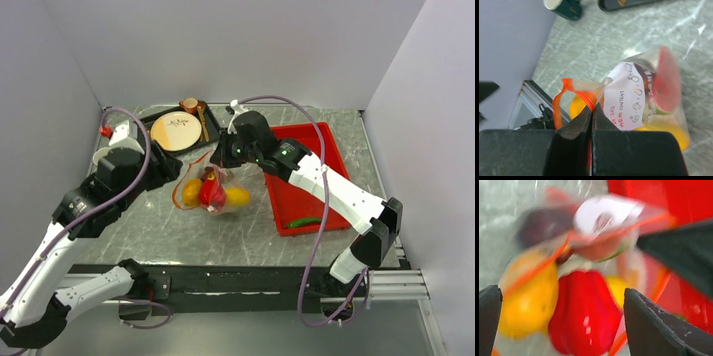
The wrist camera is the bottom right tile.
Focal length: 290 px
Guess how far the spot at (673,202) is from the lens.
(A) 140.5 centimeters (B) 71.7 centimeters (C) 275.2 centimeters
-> B
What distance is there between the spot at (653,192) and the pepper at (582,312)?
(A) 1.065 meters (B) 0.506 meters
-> B
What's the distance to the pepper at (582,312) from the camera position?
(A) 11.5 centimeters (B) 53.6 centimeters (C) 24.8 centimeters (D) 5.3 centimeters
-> C
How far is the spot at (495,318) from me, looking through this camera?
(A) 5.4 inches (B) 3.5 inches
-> A
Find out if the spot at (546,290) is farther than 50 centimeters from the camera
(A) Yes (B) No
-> B
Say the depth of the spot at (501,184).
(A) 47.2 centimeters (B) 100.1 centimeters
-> A
